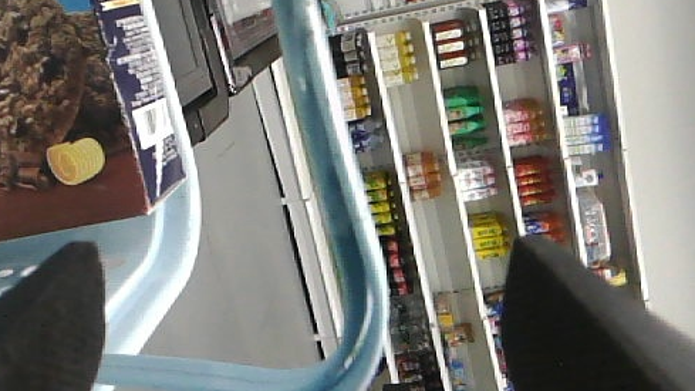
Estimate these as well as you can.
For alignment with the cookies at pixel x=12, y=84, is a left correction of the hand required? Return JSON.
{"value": true}
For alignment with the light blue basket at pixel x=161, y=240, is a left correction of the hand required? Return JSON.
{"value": true}
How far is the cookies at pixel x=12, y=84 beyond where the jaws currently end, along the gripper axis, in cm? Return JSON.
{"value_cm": 16.0}
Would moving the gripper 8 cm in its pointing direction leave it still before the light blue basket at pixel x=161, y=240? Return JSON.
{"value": true}
